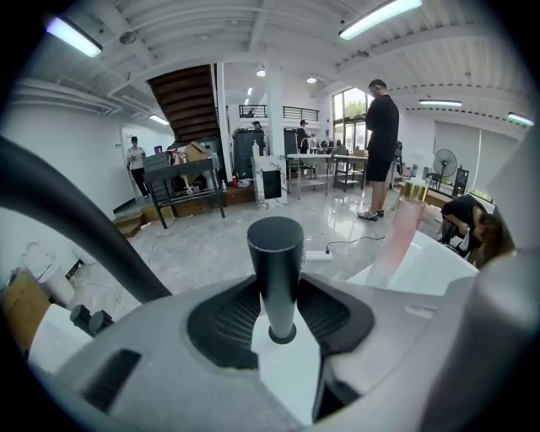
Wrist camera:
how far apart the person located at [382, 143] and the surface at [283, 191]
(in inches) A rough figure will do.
Looks like 59 in.

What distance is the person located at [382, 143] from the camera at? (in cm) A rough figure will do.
I'd estimate 106 cm.

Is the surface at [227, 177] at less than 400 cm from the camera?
yes

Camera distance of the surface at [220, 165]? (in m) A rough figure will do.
Close to 2.54 m.

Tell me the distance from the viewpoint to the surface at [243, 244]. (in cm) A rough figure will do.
130 cm.

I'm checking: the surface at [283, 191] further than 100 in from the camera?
no

